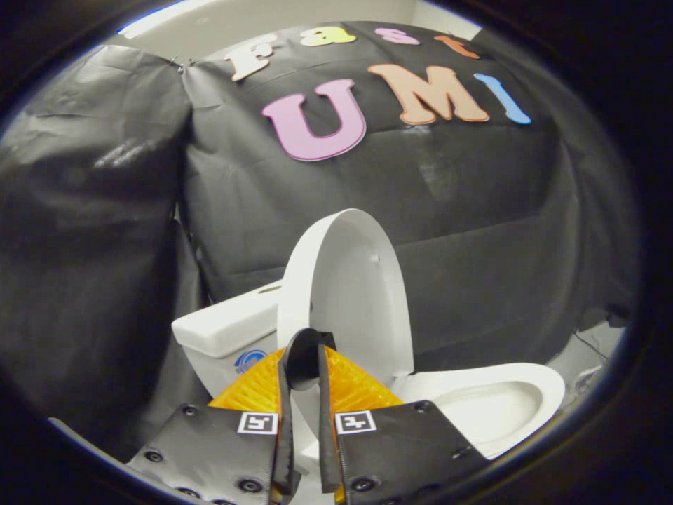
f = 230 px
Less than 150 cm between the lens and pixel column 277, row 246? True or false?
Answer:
true
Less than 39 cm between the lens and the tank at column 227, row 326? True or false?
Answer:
true
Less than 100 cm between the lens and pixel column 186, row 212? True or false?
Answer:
true
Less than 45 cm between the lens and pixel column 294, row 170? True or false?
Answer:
false
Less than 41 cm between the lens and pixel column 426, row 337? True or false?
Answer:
false
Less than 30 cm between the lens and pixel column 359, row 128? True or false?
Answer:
false
